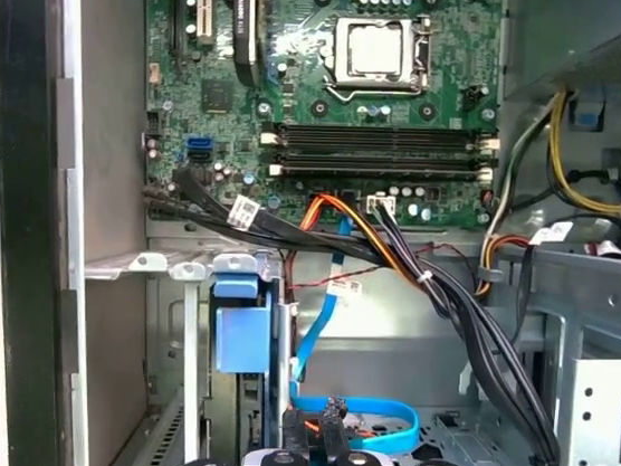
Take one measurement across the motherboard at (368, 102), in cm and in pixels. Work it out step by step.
Real span ≈ 24.3 cm
Endpoints: (147, 98), (497, 105)
Span in pixels = √((497 − 147)² + (105 − 98)²) = 350 px
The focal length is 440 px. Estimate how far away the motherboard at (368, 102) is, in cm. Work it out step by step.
Distance = focal length × real span / span in pixels = 440 × 24.3 / 350 = 30.5 cm
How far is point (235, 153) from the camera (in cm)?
30.7
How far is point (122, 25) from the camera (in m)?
0.261
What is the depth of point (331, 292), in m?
0.273
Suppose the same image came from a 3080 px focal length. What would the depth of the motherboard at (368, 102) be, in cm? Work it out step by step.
Distance = focal length × real span / span in pixels = 3080 × 24.3 / 350 = 213.8 cm
